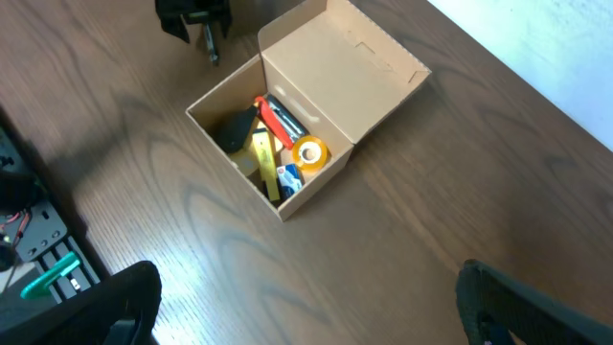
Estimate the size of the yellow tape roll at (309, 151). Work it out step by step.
Physical span ≈ 5.8 cm
Edge pixels: (309, 135), (309, 171)
Span in the image = 171 - 135 = 36 px
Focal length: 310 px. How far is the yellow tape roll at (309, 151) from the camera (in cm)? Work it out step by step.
Depth = focal length × physical span / span in the image = 310 × 5.8 / 36 = 49.9 cm
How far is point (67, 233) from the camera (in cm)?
45.0
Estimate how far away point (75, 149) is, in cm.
51.2
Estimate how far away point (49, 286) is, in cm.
43.3
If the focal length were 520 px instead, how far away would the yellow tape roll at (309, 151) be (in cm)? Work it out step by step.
Depth = focal length × physical span / span in the image = 520 × 5.8 / 36 = 83.8 cm
